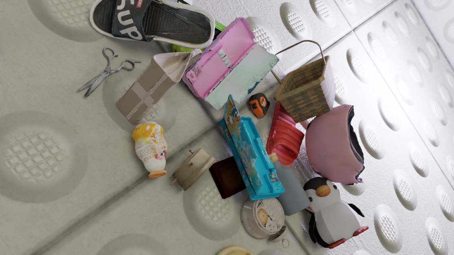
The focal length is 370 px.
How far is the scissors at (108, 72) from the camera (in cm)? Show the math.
Edge pixels: (84, 95), (141, 61)
Actual size across the view ≈ 14.0 cm
Size in the image = √((141 − 84)² + (95 − 61)²) = 66 px
Depth = focal length × actual size ÷ size in the image = 370 × 14.0 ÷ 66 = 78.5 cm
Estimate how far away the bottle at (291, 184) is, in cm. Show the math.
Edge pixels: (269, 154), (299, 211)
Actual size across the view ≈ 16.6 cm
Size in the image = √((299 − 269)² + (211 − 154)²) = 64 px
Depth = focal length × actual size ÷ size in the image = 370 × 16.6 ÷ 64 = 96.0 cm
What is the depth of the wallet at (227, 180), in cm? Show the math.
Edge pixels: (220, 160), (234, 194)
Actual size across the view ≈ 8.9 cm
Size in the image = √((234 − 220)² + (194 − 160)²) = 37 px
Depth = focal length × actual size ÷ size in the image = 370 × 8.9 ÷ 37 = 89.0 cm
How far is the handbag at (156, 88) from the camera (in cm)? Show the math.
Edge pixels: (196, 49), (133, 124)
Actual size across the view ≈ 20.8 cm
Size in the image = √((196 − 133)² + (124 − 49)²) = 98 px
Depth = focal length × actual size ÷ size in the image = 370 × 20.8 ÷ 98 = 78.5 cm
